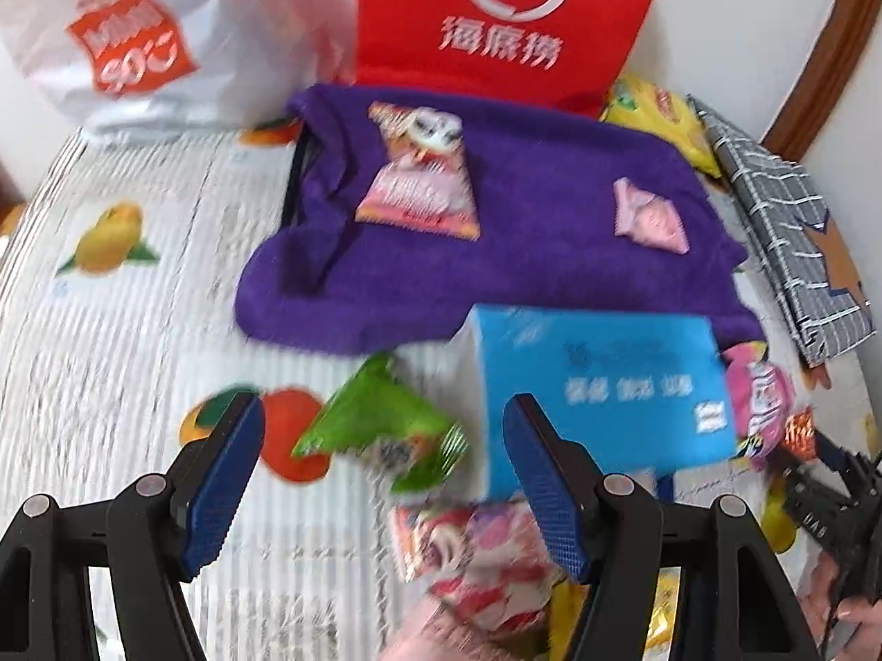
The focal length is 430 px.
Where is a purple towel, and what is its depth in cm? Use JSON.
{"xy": [331, 282], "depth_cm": 25.0}
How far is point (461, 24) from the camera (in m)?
0.273
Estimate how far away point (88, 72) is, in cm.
23.8
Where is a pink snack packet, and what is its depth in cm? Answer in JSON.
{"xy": [647, 217], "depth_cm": 28.6}
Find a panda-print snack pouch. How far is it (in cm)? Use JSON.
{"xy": [424, 191], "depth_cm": 26.4}
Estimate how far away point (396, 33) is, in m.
0.283
